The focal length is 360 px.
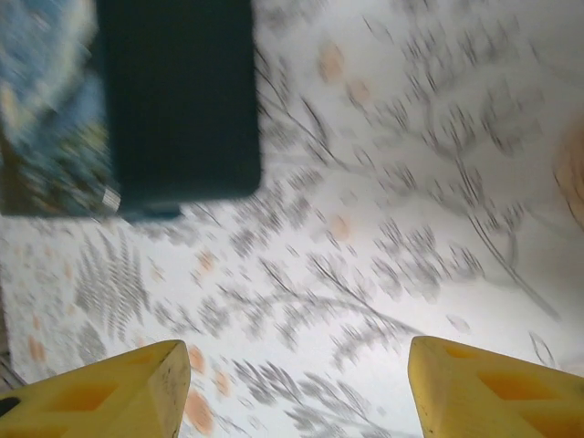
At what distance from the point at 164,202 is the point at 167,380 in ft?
0.25

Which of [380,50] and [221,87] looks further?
[221,87]

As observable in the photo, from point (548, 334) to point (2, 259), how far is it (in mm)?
703

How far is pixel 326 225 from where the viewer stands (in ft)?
0.51

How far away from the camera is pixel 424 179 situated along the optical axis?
0.13 m

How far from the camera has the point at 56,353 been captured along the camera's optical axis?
16.77 inches

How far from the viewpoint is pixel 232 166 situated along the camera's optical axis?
15.9 cm

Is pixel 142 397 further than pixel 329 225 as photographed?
No

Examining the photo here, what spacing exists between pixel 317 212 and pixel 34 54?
13.9 centimetres

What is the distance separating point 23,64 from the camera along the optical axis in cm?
16.1

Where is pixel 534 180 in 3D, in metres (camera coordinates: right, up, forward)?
(0.071, 0.011, 0.105)

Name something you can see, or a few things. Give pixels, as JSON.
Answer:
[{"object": "blurred teal nub", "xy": [151, 214]}]

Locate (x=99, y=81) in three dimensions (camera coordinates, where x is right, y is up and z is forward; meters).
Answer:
(-0.064, 0.045, 0.116)

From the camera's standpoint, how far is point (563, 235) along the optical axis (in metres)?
0.10

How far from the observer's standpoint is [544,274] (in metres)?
0.11

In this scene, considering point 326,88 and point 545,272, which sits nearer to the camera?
point 545,272

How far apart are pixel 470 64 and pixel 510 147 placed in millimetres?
30

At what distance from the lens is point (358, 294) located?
0.485 ft
